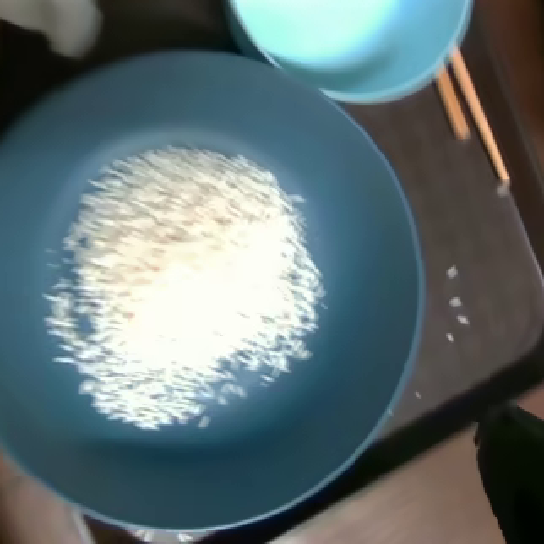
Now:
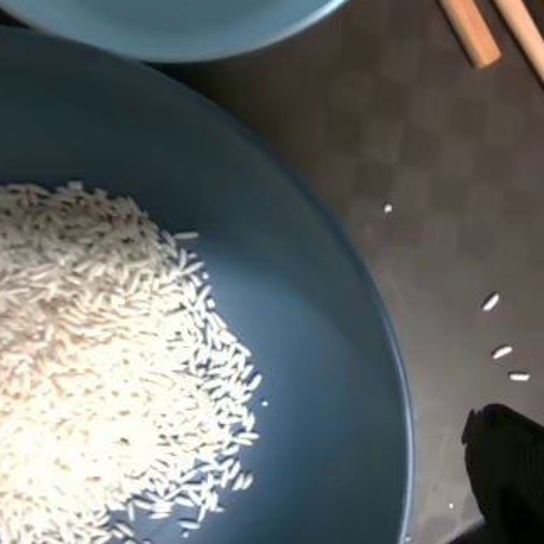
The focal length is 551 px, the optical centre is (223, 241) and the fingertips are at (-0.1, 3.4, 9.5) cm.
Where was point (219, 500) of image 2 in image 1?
[286, 364]
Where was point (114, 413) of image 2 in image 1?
[240, 294]
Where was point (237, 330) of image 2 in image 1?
[315, 259]
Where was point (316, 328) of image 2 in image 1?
[367, 257]
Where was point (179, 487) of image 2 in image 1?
[265, 351]
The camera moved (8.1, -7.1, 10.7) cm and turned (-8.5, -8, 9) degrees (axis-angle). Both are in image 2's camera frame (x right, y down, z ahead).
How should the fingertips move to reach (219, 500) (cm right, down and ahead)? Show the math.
Same point in image 1: (286, 364)
Lens distortion: small
With the camera's turn undone = (286, 364) rotated by (8.5, 8, -9) degrees = (376, 265)
Shift in y = 265 - 500 = -235 px
Pixels from centre = 265 - 241 = 24 px
Depth = (focal length × move down - pixels from centre × move ahead) / shift = (551 × (-7.1) - 24 × 10.7) / (-235) = (-3912.1 - 256.8) / (-235) = -4168.9 / (-235) = 17.7 cm
Right of the camera = (x - centre x) × depth / focal length = (219 - 223) × 17.7 / 551 = -0.1 cm
Down from the camera = (y - centre y) × depth / focal length = (500 - 241) × 17.7 / 551 = 8.3 cm
From the fingertips = (right, down, depth) - fingertips = (-0.1, 8.3, 17.7) - (-0.1, 3.4, 9.5) = (0.0, 4.9, 8.2) cm
Would closing now pinch that exact spot? no
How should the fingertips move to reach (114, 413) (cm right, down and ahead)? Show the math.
Same point in image 1: (240, 294)
Lens distortion: small
With the camera's turn undone = (240, 294) rotated by (8.5, 8, -9) degrees = (319, 203)
Shift in y = 203 - 413 = -210 px
Pixels from centre = 203 - 241 = -38 px
Depth = (focal length × move down - pixels from centre × move ahead) / shift = (551 × (-7.1) - (-38) × 10.7) / (-210) = (-3912.1 - (-406.6)) / (-210) = -3505.5 / (-210) = 16.7 cm
Right of the camera = (x - centre x) × depth / focal length = (114 - 223) × 16.7 / 551 = -3.3 cm
Down from the camera = (y - centre y) × depth / focal length = (413 - 241) × 16.7 / 551 = 5.2 cm
From the fingertips = (right, down, depth) - fingertips = (-3.3, 5.2, 16.7) - (-0.1, 3.4, 9.5) = (-3.2, 1.8, 7.2) cm
Would closing now pinch that exact spot? no
